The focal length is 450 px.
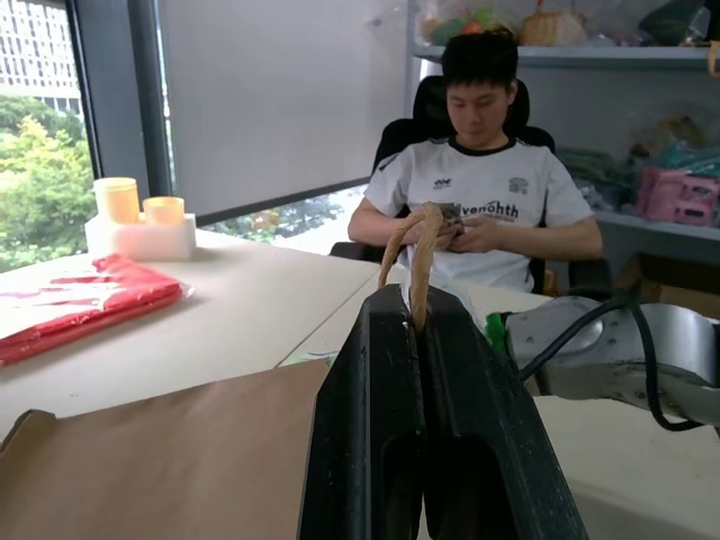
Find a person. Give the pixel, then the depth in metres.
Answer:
(485, 192), 1.059 metres

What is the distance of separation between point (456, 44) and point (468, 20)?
2.023 ft

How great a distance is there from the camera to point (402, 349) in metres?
0.069

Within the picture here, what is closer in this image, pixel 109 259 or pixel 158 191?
pixel 109 259

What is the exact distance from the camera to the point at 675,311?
26.4 cm

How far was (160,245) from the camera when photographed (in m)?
0.701

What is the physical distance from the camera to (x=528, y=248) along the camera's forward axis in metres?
1.009

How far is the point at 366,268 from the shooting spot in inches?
29.26

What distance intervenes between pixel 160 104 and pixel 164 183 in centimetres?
17.4

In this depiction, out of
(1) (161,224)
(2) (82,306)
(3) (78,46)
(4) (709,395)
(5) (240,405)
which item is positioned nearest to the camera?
(4) (709,395)

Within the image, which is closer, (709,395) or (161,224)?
(709,395)

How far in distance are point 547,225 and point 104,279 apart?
0.938 meters

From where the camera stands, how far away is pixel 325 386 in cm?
6.9

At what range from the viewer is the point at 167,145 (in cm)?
100.8

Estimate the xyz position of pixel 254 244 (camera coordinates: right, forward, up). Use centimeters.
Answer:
(-18.8, 81.7, 4.1)

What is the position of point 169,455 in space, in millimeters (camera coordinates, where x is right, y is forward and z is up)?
(-114, 268, -114)

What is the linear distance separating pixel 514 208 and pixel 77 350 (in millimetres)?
912

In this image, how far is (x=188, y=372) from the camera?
1.416 feet
